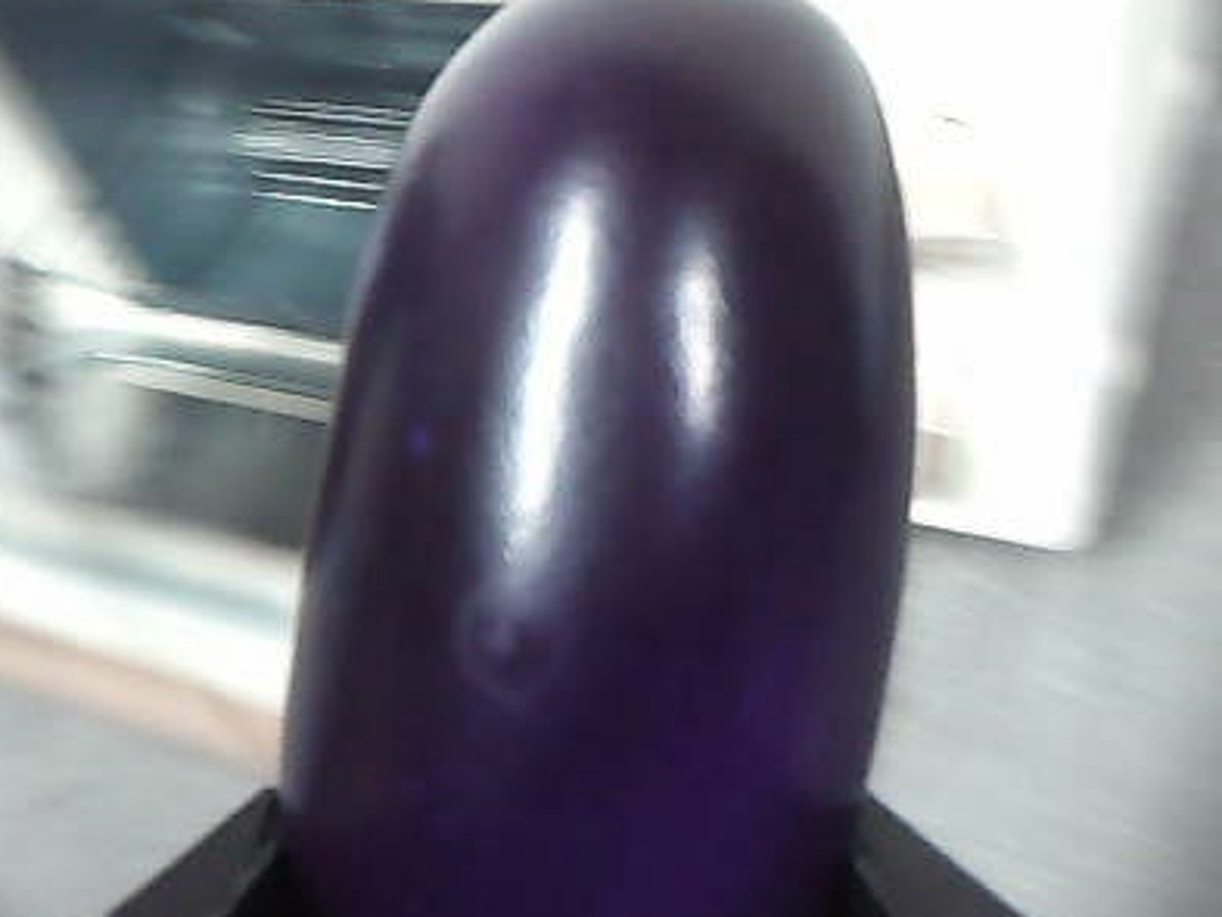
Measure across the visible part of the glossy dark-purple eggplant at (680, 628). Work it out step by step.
Actual span ≈ 4.1 cm
Endpoints: (309, 573), (887, 659)
Span in pixels = √((887 − 309)² + (659 − 573)²) = 584 px
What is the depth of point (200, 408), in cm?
54.0
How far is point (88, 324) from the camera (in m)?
0.510
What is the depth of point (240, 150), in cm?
54.6
